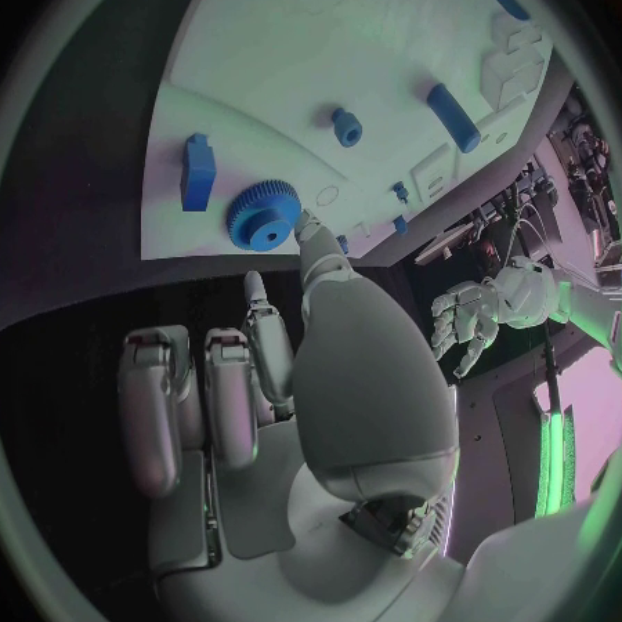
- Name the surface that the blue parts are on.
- A white board or panel.
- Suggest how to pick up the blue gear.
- Grip it by its raised central hub.
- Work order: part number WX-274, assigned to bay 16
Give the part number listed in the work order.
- WX-274
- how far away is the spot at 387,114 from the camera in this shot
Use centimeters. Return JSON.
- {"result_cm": 8.6}
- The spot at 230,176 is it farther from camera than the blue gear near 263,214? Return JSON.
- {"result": false}
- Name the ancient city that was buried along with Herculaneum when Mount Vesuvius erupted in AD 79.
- The city was Pompeii.
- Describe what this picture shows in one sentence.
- A robot hand reaches toward a white board holding a blue gear and other blue parts, with a second robotic hand off to the right.
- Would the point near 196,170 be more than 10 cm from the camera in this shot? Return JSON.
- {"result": false}
